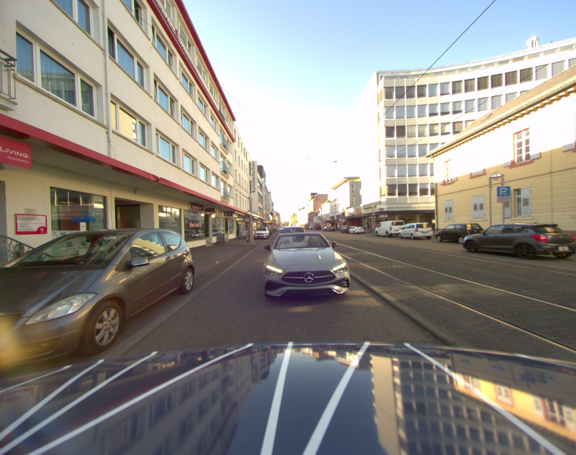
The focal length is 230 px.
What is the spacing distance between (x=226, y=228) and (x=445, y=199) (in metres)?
23.8

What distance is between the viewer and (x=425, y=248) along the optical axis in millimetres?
14593

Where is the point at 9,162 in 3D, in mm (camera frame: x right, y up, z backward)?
(-5200, 1207, -4313)

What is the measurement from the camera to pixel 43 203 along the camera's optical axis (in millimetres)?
6184

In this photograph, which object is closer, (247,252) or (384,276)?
(384,276)

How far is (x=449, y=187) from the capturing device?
2258cm

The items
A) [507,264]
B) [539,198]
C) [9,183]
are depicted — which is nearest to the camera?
[9,183]

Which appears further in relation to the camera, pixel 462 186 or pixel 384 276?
pixel 462 186

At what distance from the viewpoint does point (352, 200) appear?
57293mm

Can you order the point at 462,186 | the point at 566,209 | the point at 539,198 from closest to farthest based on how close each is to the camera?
the point at 566,209, the point at 539,198, the point at 462,186

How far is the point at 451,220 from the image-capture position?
879 inches

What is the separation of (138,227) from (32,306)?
35.8ft

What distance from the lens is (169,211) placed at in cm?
1435

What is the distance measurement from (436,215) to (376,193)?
658 inches

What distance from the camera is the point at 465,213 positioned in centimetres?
2060

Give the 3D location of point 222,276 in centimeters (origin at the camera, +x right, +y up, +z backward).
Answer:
(-228, -171, -796)

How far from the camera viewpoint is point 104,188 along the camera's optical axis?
8.28m

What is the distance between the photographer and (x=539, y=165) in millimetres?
14449

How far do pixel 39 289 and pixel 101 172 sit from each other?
5045mm

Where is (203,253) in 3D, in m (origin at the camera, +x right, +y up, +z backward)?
(-5.54, -1.70, -14.83)

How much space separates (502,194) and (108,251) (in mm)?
18550

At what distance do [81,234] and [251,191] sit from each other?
37.7 meters

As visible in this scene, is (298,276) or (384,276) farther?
(384,276)
